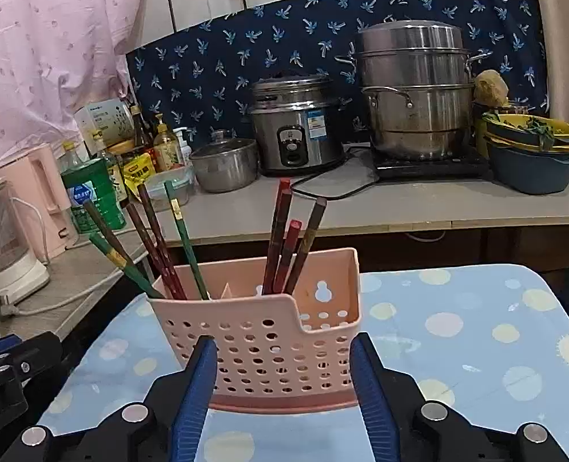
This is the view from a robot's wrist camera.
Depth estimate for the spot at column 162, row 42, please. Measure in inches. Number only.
43.2

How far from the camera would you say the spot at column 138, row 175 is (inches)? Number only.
39.9

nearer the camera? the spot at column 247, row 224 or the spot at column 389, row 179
spot at column 247, row 224

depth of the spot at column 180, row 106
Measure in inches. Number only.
48.2

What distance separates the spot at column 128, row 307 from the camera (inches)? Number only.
22.5

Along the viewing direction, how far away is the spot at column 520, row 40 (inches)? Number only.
31.0

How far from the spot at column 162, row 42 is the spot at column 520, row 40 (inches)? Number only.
46.9

